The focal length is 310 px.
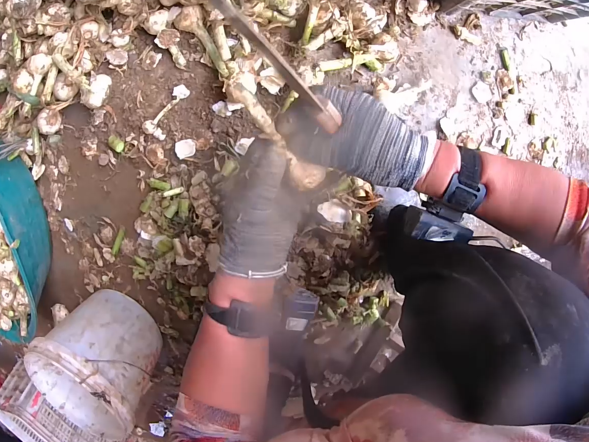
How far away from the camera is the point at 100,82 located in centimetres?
41.0

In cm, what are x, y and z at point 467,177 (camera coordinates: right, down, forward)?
(14.8, -3.8, 23.8)

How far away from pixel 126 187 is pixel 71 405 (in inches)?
20.35

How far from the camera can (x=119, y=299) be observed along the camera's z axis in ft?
1.946

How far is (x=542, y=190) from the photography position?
0.697 ft

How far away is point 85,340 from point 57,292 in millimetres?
302

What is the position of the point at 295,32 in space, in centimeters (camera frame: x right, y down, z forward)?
(-0.2, -28.7, 41.7)

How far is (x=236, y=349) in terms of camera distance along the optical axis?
0.288 meters

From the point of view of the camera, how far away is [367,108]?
0.251 meters

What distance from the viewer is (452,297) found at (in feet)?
0.672

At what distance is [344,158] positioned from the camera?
0.262m

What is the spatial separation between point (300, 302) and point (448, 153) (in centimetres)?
19.2

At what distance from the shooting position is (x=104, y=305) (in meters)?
0.567

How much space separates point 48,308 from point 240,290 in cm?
73.3

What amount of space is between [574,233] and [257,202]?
0.291 meters

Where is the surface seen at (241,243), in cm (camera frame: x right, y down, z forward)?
(-4.7, 2.0, 27.6)

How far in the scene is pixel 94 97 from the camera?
1.355 feet

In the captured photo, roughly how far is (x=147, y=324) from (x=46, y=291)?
0.334 m
